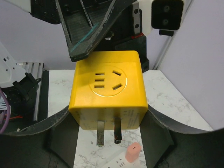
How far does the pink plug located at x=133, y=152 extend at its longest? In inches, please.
2.4 in
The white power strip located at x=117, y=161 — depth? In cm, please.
39.6 cm
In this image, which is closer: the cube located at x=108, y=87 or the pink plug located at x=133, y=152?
the cube
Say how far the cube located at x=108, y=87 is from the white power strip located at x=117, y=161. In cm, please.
36.7 cm
